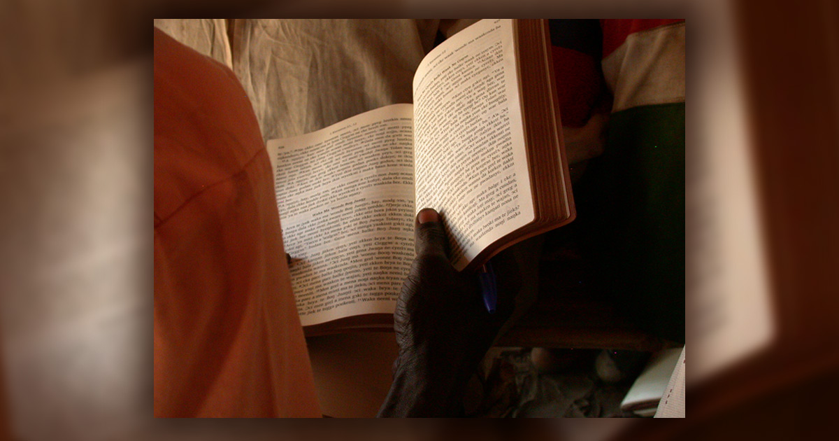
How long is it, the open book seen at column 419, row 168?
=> 10.7 inches
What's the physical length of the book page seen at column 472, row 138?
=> 7.4 inches
